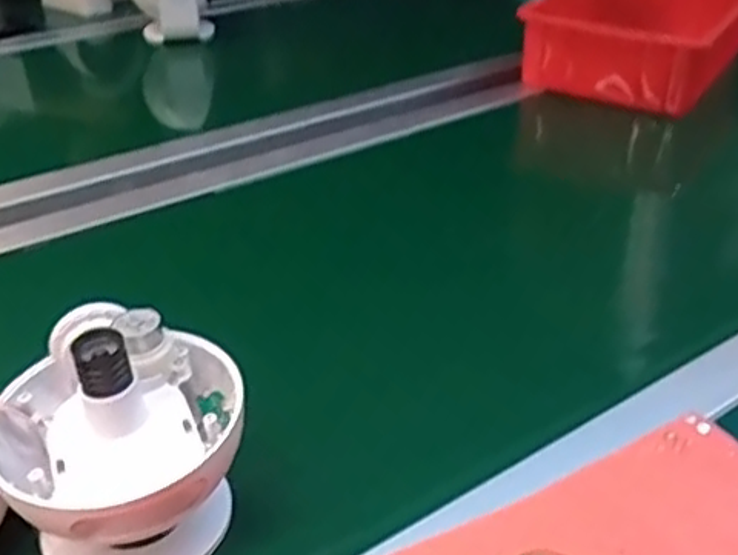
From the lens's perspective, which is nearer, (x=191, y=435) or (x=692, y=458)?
(x=191, y=435)

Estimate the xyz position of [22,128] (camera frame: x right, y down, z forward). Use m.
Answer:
(-0.582, -0.251, 1.458)

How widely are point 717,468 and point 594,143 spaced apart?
607mm

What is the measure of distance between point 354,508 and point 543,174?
54.1 centimetres

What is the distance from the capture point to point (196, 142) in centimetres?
91.2

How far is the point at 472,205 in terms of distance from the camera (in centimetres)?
106.6

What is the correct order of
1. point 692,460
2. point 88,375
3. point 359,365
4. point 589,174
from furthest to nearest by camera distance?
point 359,365, point 589,174, point 692,460, point 88,375

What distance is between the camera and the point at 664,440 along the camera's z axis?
47.3 centimetres

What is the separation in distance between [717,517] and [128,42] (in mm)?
1158

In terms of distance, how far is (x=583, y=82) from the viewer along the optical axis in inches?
38.36

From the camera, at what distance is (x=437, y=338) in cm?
121.6

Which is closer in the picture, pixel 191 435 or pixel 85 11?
pixel 191 435

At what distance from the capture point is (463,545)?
16.46 inches

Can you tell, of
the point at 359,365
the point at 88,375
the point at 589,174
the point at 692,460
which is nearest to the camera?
the point at 88,375

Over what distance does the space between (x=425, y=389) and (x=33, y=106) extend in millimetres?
794

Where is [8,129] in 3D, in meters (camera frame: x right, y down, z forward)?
(-0.606, -0.248, 1.459)

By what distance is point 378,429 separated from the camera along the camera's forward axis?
123.9 centimetres

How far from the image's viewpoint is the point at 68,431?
0.409m

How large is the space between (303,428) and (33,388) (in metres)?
0.758

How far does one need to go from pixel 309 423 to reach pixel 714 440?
0.779 metres

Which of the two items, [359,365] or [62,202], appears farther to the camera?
[359,365]

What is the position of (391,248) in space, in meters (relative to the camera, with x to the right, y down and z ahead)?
(0.028, -0.037, 1.085)

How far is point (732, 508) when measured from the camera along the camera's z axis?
43.7 centimetres
